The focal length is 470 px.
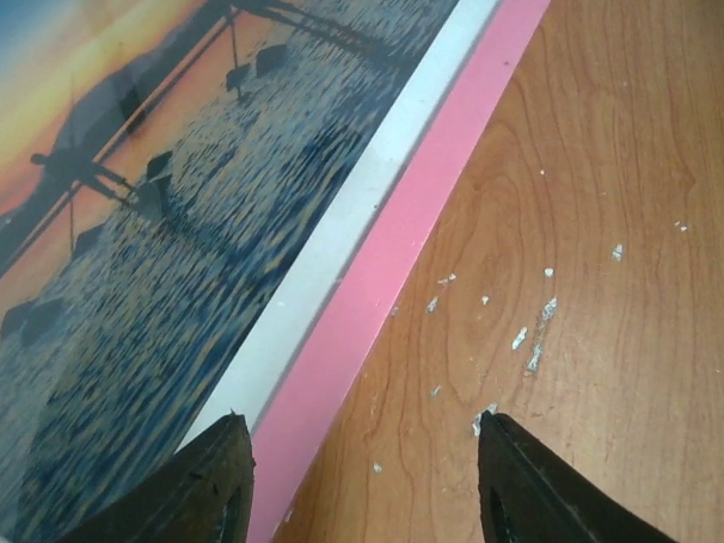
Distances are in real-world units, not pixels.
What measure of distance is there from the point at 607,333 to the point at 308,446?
0.121 metres

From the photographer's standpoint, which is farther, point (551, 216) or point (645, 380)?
point (551, 216)

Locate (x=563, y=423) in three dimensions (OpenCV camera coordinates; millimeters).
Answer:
(73, 55, 168)

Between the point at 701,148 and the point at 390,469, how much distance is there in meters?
0.201

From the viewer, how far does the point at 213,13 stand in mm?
225

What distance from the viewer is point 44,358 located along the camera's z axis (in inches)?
6.40

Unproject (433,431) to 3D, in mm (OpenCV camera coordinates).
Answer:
(25, 57, 166)

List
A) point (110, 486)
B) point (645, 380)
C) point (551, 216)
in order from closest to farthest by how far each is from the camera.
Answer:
point (110, 486), point (645, 380), point (551, 216)

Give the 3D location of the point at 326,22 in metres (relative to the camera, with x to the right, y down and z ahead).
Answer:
(-0.017, -0.120, 0.224)

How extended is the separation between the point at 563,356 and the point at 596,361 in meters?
0.013

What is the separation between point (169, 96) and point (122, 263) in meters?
0.081

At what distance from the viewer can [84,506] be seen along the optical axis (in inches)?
5.70

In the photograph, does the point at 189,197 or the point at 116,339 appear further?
the point at 189,197

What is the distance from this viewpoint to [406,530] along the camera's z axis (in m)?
0.154

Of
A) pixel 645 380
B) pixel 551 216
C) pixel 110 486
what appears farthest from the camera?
pixel 551 216

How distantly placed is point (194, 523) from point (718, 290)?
0.211m

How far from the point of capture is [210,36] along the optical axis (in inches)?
8.64

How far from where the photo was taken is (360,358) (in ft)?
0.545

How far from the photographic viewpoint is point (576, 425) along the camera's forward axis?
16.8 cm

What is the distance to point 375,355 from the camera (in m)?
0.175

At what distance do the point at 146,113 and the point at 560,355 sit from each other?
199 mm

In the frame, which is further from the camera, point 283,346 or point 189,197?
point 189,197

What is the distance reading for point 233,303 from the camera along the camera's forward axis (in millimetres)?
171
